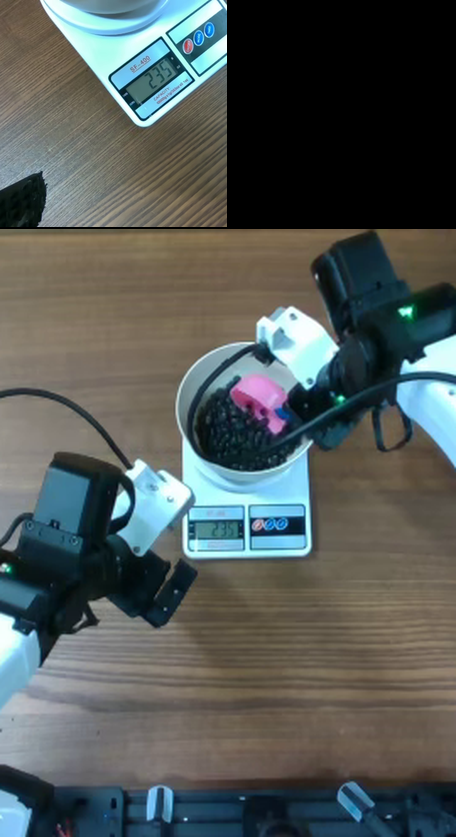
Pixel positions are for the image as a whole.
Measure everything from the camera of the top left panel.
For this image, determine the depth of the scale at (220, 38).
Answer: 19.4 cm
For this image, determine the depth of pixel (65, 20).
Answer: 20.0 cm
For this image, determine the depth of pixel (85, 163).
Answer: 21.3 cm
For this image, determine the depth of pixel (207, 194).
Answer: 19.6 cm
